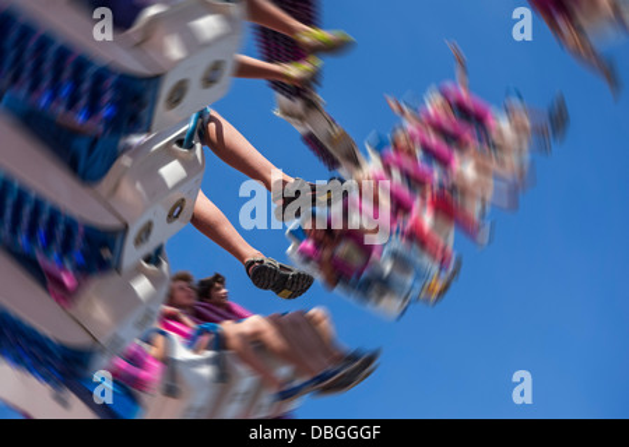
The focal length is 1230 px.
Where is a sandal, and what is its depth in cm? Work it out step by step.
Position in the image: (304, 201)
Edges: (273, 201), (341, 189)
Size in the image = √((341 − 273)² + (201 − 189)²) = 69 px
Actual size ≈ 25.0 cm
Depth = focal length × actual size / size in the image = 1230 × 25.0 / 69 = 445.7 cm
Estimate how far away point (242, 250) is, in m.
4.59
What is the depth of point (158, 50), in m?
3.57
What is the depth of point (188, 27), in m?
3.60
